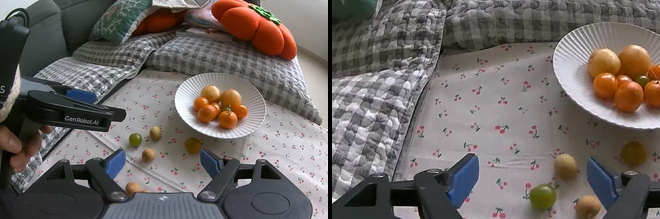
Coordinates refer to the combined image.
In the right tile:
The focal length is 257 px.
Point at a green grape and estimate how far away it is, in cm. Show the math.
Pixel: (542, 196)
Edge pixels: (529, 200), (557, 194)
Apparent size = √((557 - 529)² + (200 - 194)²) = 29 px
Physical size ≈ 2.9 cm
Distance from the camera = focal length × physical size / apparent size = 257 × 2.9 / 29 = 25.7 cm
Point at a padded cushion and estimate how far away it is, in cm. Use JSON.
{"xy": [575, 3], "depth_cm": 41.2}
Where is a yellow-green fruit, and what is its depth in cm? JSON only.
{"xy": [633, 153], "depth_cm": 27.5}
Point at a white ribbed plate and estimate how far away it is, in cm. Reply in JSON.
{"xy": [571, 58], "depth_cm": 36.1}
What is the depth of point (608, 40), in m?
0.395
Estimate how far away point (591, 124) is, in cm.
32.5
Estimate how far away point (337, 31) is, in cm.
40.1
